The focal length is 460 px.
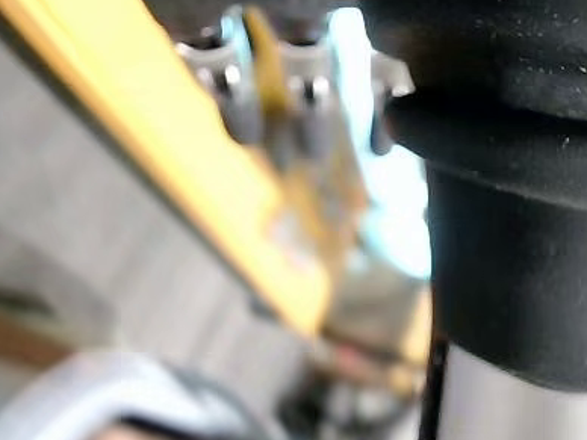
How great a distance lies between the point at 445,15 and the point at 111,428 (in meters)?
0.295

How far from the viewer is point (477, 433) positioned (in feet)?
0.300

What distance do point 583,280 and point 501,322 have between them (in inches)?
0.56

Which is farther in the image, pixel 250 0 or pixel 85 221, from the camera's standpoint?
pixel 85 221

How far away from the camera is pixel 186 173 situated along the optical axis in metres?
0.688

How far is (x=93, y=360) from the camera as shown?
29.3 centimetres

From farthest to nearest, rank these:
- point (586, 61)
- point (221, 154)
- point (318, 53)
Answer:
point (221, 154)
point (318, 53)
point (586, 61)

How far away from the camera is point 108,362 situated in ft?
0.970

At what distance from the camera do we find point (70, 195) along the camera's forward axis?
2.581 ft

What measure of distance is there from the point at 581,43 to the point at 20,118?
770mm

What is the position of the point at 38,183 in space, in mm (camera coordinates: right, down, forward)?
(-387, -53, 737)

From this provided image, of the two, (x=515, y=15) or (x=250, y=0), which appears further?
(x=250, y=0)

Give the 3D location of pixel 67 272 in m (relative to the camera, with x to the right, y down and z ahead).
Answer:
(-0.389, 0.094, 0.820)

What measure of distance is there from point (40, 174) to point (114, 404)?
565mm

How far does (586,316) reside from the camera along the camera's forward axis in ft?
0.217

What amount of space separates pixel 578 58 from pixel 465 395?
6.8 centimetres

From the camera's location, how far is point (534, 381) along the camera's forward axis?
0.077 metres

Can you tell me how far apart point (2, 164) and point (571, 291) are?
768 millimetres

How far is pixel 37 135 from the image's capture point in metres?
0.717

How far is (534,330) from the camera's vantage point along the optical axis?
0.071m

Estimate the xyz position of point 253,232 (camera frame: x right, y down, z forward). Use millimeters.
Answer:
(-74, 25, 875)

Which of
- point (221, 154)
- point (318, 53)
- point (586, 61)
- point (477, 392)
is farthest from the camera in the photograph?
point (221, 154)

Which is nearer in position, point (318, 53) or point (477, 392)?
point (477, 392)
